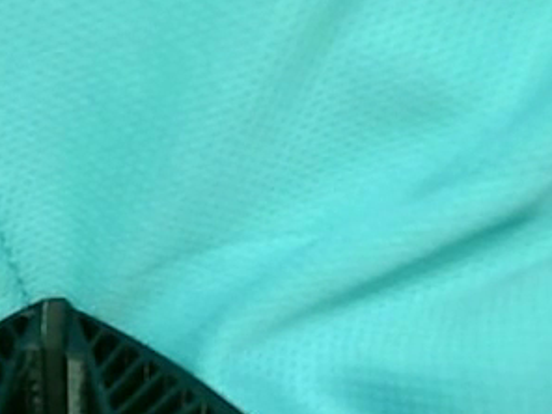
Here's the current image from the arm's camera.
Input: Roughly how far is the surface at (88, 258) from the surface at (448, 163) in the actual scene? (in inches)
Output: about 2.2 inches
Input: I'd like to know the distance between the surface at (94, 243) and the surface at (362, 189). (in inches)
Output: about 1.6 inches
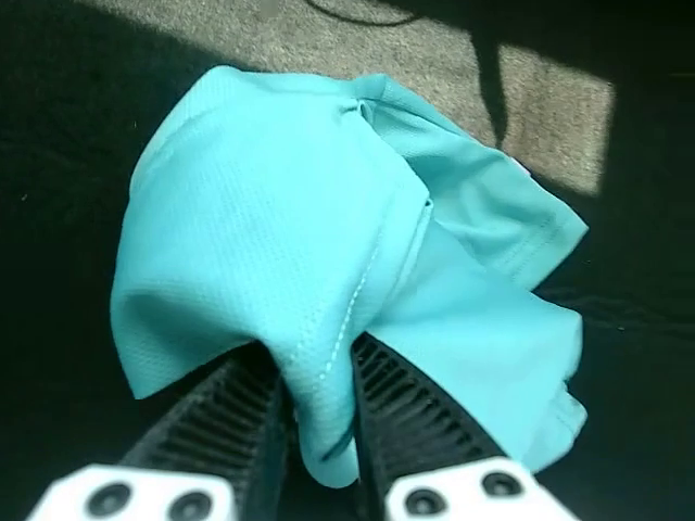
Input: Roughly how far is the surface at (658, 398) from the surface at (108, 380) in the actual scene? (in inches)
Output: about 11.7 inches
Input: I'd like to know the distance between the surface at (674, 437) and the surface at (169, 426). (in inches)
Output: about 11.5 inches
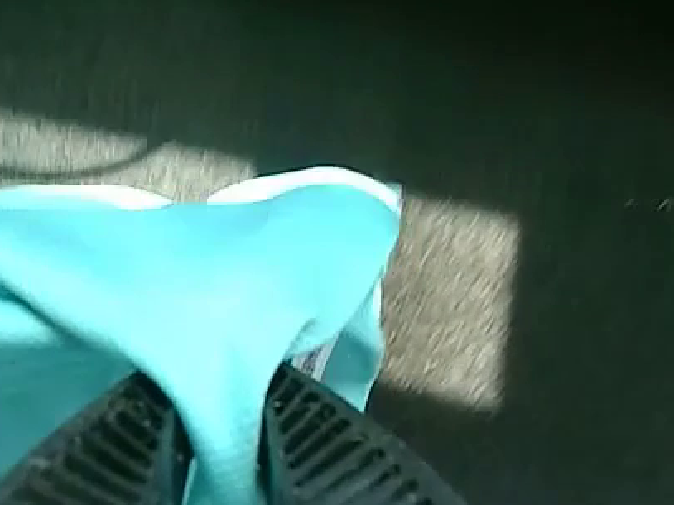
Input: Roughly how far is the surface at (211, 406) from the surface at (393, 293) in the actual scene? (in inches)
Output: about 5.7 inches
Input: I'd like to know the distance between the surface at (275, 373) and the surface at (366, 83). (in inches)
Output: about 6.4 inches
